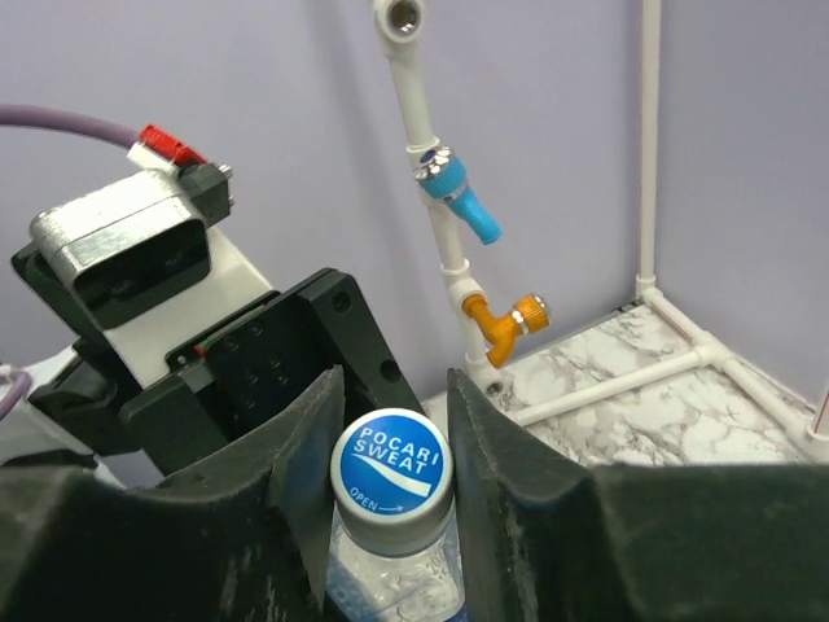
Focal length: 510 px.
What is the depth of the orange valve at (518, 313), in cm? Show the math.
Real span ≈ 7.1 cm
Edges: (482, 332), (543, 301)
Span in the image = √((543 - 482)² + (332 - 301)²) = 68 px
Distance from the camera = focal length · real span / span in the image = 510 · 7.1 / 68 = 53.2 cm
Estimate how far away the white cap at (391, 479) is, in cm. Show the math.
Real span ≈ 3.4 cm
Edges: (391, 408), (391, 556)
Span in the image = 556 - 408 = 148 px
Distance from the camera = focal length · real span / span in the image = 510 · 3.4 / 148 = 11.7 cm
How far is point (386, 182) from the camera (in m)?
0.69
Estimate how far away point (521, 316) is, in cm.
52.4
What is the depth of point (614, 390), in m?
0.79
